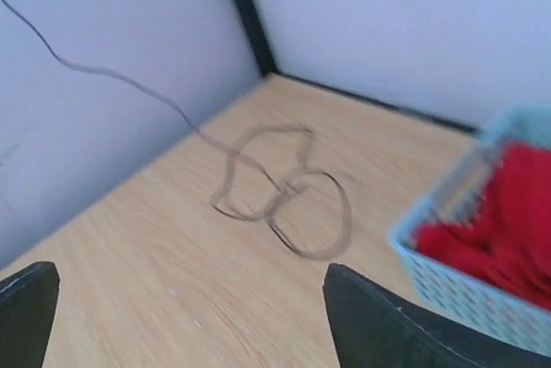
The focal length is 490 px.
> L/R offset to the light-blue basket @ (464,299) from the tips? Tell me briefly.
Best guess: 21.0 centimeters right.
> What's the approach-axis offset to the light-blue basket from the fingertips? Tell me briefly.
I'd say 11.1 centimeters.
